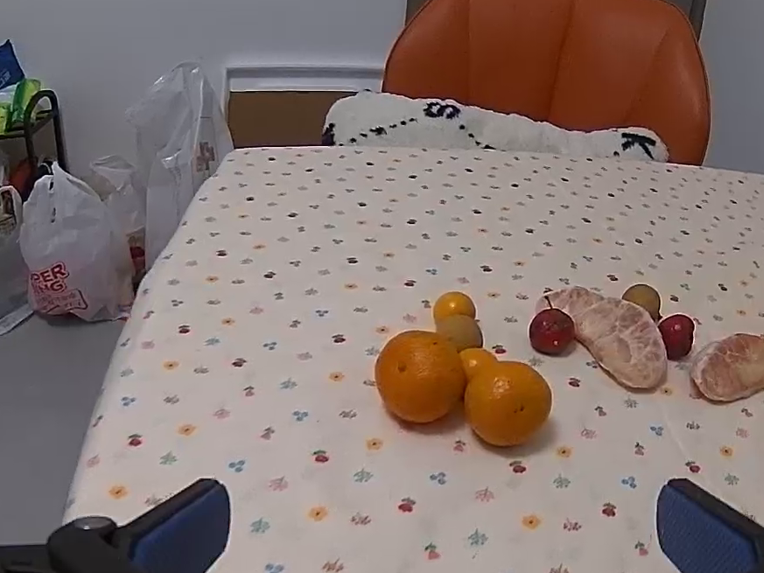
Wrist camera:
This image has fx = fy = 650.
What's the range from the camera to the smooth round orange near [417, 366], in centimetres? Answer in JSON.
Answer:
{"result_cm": 29.4}
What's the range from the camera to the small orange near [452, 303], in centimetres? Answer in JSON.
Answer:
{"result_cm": 36.1}
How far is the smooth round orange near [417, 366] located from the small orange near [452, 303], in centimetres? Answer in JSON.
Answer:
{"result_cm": 7.5}
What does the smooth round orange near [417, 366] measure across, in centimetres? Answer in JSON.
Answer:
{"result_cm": 4.0}
